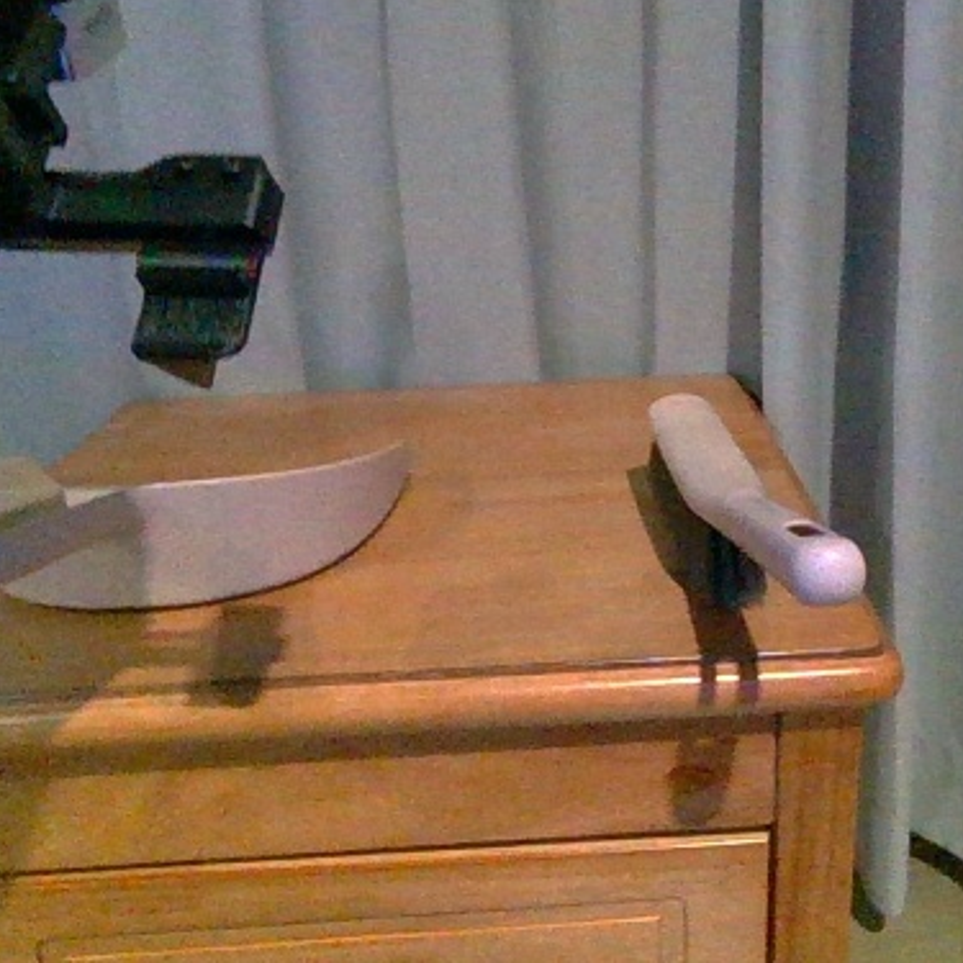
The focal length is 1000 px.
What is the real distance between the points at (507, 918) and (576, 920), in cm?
3.3
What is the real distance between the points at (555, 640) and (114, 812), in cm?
21.8
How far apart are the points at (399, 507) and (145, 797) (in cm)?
19.9
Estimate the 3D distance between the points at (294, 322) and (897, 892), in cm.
68.3
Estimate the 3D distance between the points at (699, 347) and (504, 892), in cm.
41.9
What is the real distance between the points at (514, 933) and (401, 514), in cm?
23.1
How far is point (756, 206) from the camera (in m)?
0.725
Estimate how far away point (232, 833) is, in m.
0.455
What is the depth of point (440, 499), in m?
0.611
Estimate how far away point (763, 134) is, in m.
0.700
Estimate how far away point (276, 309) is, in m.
0.748
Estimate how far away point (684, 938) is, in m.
0.486
